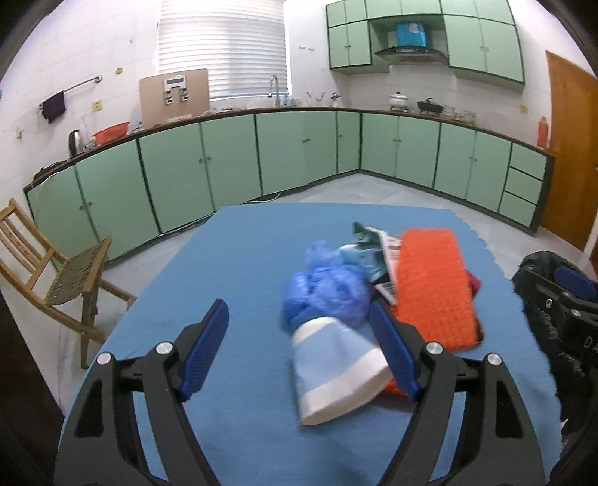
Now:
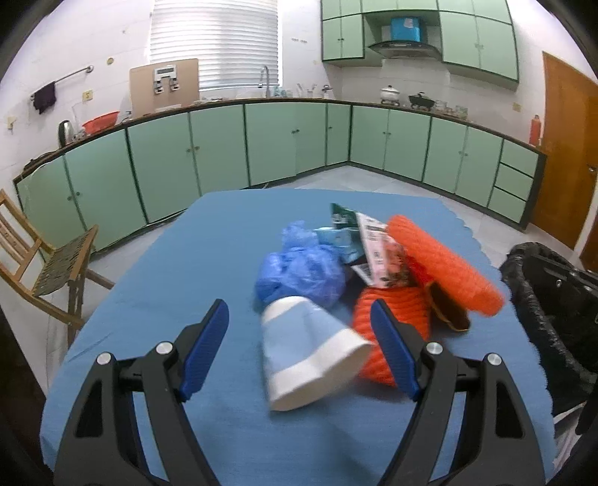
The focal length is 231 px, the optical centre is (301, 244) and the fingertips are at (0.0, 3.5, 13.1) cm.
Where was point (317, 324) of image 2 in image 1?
[347, 344]
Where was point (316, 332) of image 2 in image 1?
[347, 352]
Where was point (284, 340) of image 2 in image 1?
[316, 359]
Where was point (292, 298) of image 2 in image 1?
[322, 319]
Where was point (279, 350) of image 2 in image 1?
[311, 369]
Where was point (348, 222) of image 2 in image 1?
[370, 241]
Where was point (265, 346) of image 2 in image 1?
[296, 365]
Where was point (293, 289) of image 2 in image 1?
[321, 310]
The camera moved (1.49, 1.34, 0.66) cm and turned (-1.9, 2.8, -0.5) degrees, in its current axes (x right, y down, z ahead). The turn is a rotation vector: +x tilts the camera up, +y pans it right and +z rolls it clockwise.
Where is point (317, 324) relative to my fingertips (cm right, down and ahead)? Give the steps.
In image 1: (347, 344)
Lens distortion: too large to triangulate
Depth by eye ~ 15.6 cm
Right of the camera ~ 1.1 cm
Down from the camera ~ 5.6 cm
Offset = (right, down, depth) - fingertips = (1.1, 5.6, 15.6) - (0.0, 3.5, 13.1) = (1.1, 2.1, 2.5) cm
If I closed now, would that point be between the fingertips? no
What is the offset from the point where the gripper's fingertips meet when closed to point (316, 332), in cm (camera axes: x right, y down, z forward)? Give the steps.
In image 1: (347, 352)
Lens distortion: too large to triangulate
Depth by eye ~ 15.1 cm
Right of the camera ~ 1.1 cm
Down from the camera ~ 6.0 cm
Offset = (right, down, depth) - fingertips = (1.1, 6.0, 15.1) - (0.0, 3.5, 13.1) = (1.1, 2.5, 2.0) cm
If I closed now, would that point be between the fingertips? no
